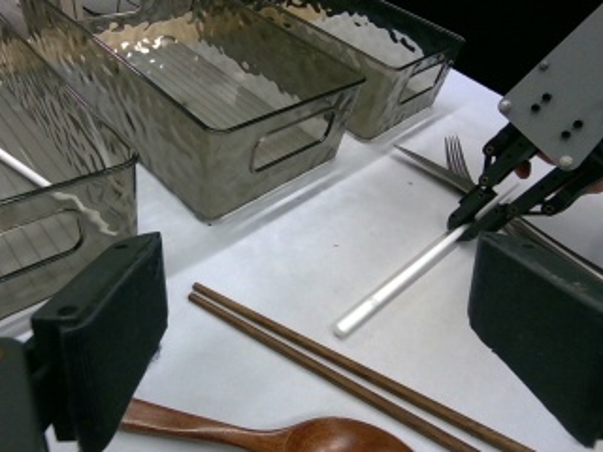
Find the depth of the white stick at [400, 279].
A) 7.1 cm
B) 14.2 cm
C) 28.3 cm
-> C
Which is further off, the point at [191, 403] or the point at [392, 251]?
A) the point at [392, 251]
B) the point at [191, 403]
-> A
distance from camera to the point at [153, 179]?
A) 55.4 cm
B) 29.7 cm
C) 15.9 cm
D) 103.3 cm
-> B
